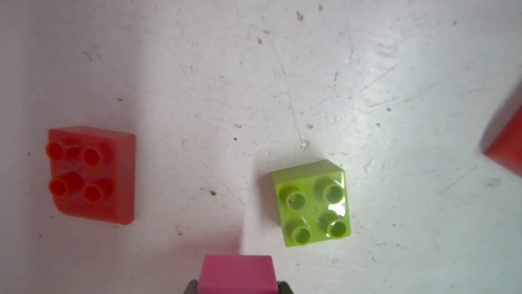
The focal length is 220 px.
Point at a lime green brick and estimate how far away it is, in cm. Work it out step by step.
Location: (311, 188)
Opposite edges: (278, 210), (346, 196)
Span in pixels = sqrt((346 - 278)**2 + (210 - 196)**2) = 69 px
Physical span ~ 3.0 cm
Depth = focal length * physical span / span in pixels = 220 * 3.0 / 69 = 9.6 cm
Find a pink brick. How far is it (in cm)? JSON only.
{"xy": [236, 281], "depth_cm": 8.8}
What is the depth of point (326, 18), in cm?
9.9
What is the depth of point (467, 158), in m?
0.11
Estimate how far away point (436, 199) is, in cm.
11.7
